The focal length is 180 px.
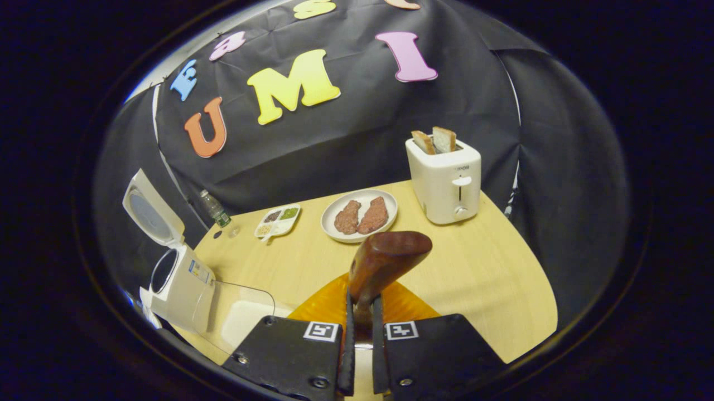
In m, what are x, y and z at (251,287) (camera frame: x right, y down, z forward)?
(-0.258, 0.229, 0.330)

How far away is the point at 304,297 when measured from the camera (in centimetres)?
28.9

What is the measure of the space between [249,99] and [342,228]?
706mm

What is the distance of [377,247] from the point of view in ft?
0.233

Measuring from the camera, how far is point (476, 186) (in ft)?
0.951

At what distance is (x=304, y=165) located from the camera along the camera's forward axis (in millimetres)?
684

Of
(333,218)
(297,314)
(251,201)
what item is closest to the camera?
(297,314)

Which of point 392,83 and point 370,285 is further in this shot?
point 392,83

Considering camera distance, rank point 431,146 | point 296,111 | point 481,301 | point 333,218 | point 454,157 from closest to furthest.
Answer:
1. point 481,301
2. point 454,157
3. point 431,146
4. point 333,218
5. point 296,111

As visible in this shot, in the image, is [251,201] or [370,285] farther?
[251,201]

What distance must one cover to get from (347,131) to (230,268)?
26.09 inches

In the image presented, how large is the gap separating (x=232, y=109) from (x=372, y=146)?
653mm

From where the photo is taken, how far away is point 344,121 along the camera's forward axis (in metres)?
0.591

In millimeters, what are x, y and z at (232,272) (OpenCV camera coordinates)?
(-368, 226, 391)

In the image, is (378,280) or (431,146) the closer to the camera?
(378,280)

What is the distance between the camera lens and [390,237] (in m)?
0.076

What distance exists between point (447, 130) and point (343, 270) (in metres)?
0.404

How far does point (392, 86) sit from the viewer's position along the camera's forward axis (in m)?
0.506

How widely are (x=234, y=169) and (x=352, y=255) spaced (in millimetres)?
715

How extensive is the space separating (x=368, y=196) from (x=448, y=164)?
0.280 metres

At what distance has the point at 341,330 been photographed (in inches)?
2.48

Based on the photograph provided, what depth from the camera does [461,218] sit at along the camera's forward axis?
330 mm

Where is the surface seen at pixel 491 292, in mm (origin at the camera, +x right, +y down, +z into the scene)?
(206, 157, 186)
